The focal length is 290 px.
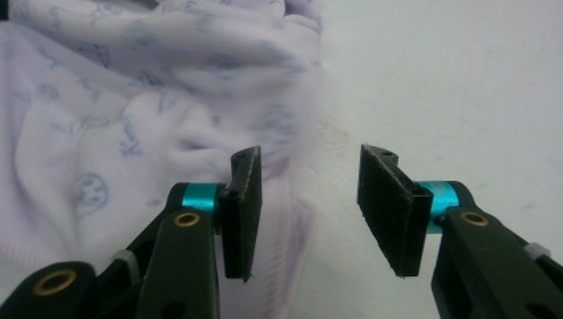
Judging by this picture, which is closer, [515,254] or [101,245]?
[515,254]

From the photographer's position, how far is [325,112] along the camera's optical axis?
7.80 inches

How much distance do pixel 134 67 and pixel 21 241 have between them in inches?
4.68

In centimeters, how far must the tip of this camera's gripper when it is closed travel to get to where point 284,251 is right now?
4.8

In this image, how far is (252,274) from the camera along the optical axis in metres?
0.135

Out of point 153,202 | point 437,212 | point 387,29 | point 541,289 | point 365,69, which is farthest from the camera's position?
point 387,29

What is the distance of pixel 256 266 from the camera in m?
0.137

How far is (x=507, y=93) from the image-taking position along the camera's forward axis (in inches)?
8.25

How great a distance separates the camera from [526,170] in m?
0.168

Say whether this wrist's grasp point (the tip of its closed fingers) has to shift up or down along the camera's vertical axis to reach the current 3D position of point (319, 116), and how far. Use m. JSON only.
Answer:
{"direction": "up", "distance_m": 0.036}

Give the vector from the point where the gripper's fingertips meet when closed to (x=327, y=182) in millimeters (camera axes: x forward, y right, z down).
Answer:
(51, 17, 7)

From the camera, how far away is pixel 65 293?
0.051 m

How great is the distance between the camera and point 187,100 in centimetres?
18.8

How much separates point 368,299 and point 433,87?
0.534ft

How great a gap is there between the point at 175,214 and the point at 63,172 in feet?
0.461

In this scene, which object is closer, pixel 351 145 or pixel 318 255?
pixel 318 255

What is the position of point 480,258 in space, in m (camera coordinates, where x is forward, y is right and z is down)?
(0.055, 0.038, 0.019)

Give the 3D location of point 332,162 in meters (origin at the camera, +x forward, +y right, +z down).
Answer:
(0.172, 0.031, 0.002)

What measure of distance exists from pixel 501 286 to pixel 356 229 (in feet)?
0.325

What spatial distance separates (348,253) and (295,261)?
0.086ft

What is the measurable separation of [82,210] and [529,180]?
0.243m

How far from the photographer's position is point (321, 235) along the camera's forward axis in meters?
0.145

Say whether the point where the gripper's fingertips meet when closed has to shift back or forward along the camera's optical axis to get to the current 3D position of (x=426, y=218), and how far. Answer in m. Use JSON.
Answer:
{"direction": "back", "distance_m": 0.040}

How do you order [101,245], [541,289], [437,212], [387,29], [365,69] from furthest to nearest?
[387,29] → [365,69] → [101,245] → [437,212] → [541,289]

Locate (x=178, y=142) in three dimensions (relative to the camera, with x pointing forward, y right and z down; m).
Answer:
(0.171, -0.061, -0.010)

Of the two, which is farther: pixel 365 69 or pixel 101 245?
pixel 365 69

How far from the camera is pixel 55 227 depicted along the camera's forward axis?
0.464 feet
